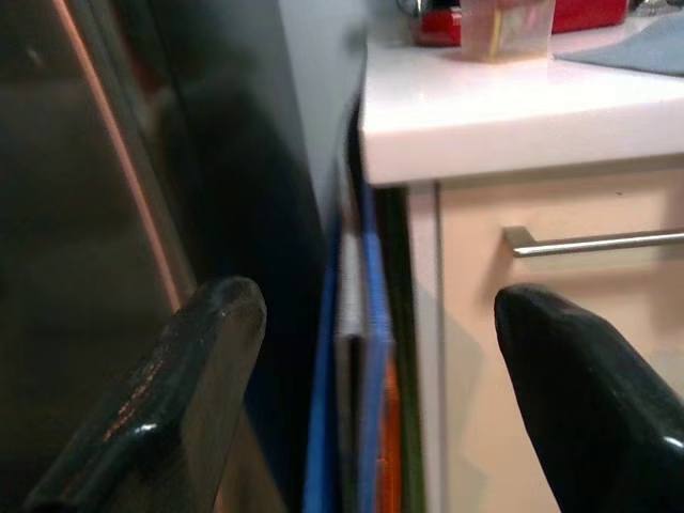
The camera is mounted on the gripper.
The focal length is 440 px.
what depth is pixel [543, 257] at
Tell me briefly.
From where the picture was taken, pixel [543, 257] is about 0.302m away.
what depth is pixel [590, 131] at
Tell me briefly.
From where the picture was taken, pixel [590, 131] is about 0.257m away.
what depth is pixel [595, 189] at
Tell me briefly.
From where the picture was taken, pixel [595, 189] is about 0.281m away.
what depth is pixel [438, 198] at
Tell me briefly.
From where the picture was taken, pixel [438, 198] is about 0.291m away.
